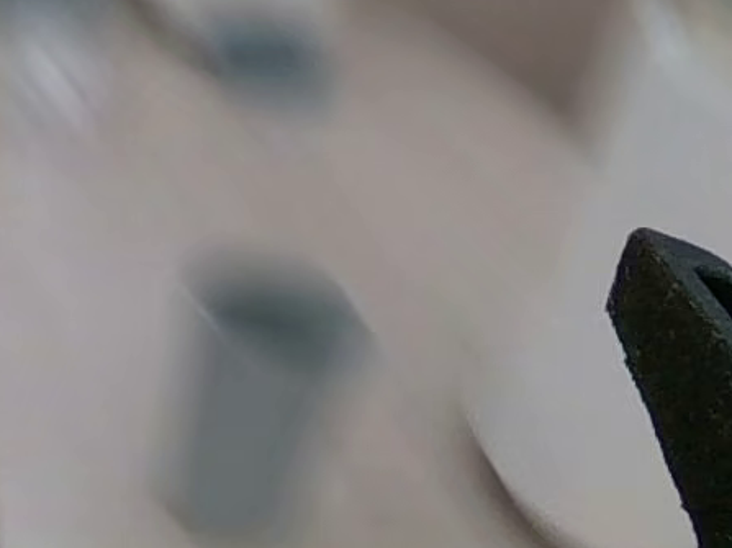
Say the depth of the blurred cup at pixel [261, 393]. Measure in cm.
=> Approx. 43.4 cm.
Say the depth of point [89, 354]. Measure in cm.
=> Approx. 57.5 cm.
Say the depth of point [410, 476]. Measure in cm.
=> Approx. 56.4 cm.
Say the depth of point [290, 311]. Measure in cm.
=> Approx. 47.0 cm.
Say the depth of point [257, 61]. Measure in cm.
=> Approx. 101.6 cm.
Say the depth of point [169, 540]. Measure in cm.
=> Approx. 47.0 cm.
How far off is point [469, 485] from whoever took this picture, in cm?
=> Approx. 57.2 cm.
the depth at point [154, 148], in cm?
=> Approx. 84.1 cm.
